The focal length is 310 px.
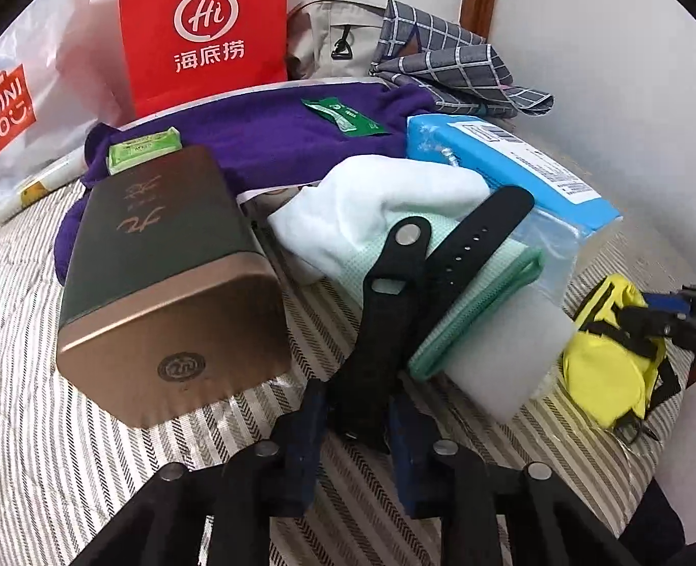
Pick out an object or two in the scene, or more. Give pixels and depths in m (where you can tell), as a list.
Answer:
- white foam block (507, 363): 0.103 m
- white towel (385, 195): 0.128 m
- red paper bag (201, 27)
- mint-green cloth (481, 297): 0.099 m
- checked grey cloth (451, 57): 0.311 m
- black watch strap (390, 292): 0.114 m

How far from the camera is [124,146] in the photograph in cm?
22.6

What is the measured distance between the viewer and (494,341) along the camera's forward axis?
106 millimetres

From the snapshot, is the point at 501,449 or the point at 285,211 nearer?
the point at 501,449

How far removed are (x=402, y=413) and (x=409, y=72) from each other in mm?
439

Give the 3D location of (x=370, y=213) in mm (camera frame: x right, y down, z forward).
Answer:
(9, -29, 129)

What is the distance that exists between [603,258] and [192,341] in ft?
1.028

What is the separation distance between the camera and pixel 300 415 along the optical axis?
3.66 inches

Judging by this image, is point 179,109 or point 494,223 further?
point 179,109

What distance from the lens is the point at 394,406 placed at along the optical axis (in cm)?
9.9

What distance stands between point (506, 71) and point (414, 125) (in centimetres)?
32.2

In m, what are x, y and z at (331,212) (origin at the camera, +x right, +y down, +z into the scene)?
(-0.007, -0.031, 0.135)

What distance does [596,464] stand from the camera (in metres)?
0.102

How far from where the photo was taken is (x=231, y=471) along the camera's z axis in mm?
64

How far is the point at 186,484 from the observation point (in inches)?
2.34

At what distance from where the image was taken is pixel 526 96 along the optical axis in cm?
39.5

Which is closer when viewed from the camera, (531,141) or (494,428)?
(494,428)

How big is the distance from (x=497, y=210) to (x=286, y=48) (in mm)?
432
